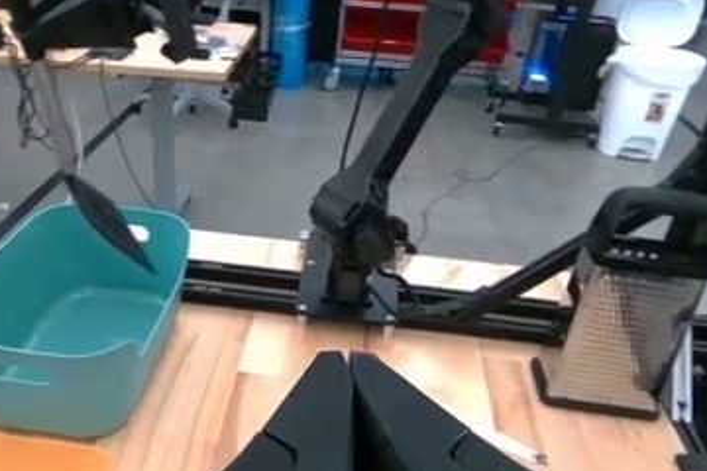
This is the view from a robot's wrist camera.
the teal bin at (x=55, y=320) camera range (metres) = 0.757
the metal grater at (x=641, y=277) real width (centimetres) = 11.9
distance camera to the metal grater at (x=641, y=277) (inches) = 24.0
